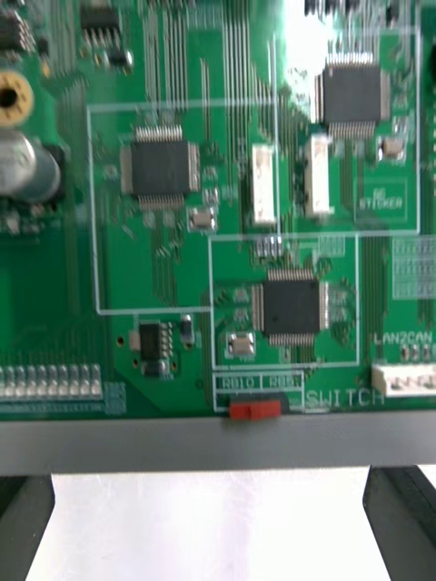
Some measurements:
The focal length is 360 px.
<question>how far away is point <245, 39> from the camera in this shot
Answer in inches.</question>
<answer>Roughly 2.4 inches from the viewpoint.</answer>
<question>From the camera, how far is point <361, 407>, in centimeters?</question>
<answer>Roughly 6.5 centimeters from the viewpoint.</answer>
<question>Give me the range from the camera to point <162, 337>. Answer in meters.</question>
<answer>Maybe 0.064 meters.</answer>
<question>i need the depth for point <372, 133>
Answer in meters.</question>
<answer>That's 0.061 meters.</answer>
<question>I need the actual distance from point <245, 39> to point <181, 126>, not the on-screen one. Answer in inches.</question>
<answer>That's roughly 0.7 inches.</answer>
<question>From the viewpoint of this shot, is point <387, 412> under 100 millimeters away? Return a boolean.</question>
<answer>True</answer>
